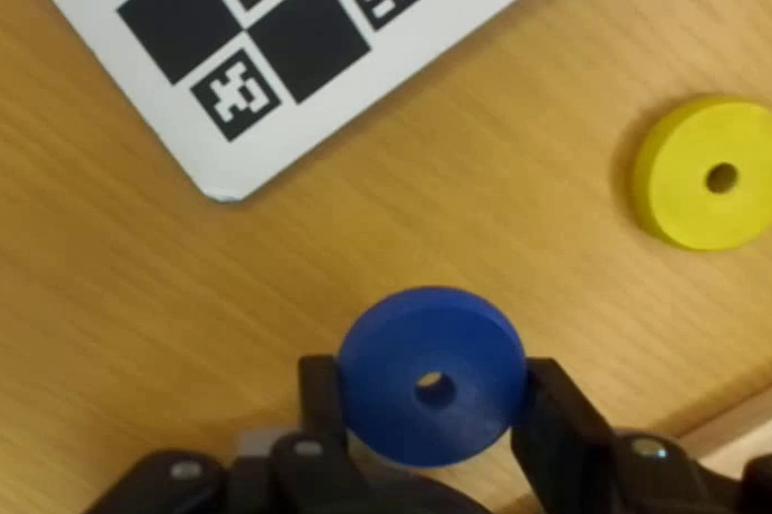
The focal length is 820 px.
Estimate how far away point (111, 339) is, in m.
0.21
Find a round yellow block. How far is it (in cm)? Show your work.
Pixel: (716, 164)
Edge pixels: (715, 97), (715, 249)
Span in the image = 249 - 97 = 152 px
Physical span ~ 3.6 cm
Depth = focal length * physical span / span in the image = 820 * 3.6 / 152 = 19.4 cm
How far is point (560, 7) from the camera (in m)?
0.18
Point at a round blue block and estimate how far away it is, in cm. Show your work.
Pixel: (429, 353)
Edge pixels: (424, 288), (441, 465)
Span in the image = sqrt((441 - 424)**2 + (465 - 288)**2) = 178 px
Physical span ~ 3.6 cm
Depth = focal length * physical span / span in the image = 820 * 3.6 / 178 = 16.6 cm
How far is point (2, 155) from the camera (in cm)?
19.5
